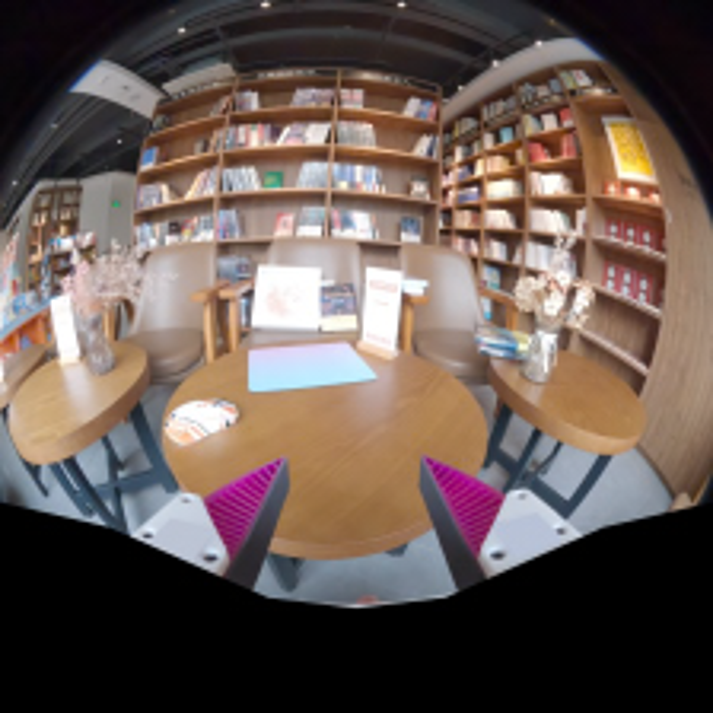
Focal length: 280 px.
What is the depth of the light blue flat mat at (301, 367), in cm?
62.5
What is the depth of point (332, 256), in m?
1.233
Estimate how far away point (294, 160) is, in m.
1.827
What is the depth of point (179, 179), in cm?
166.3
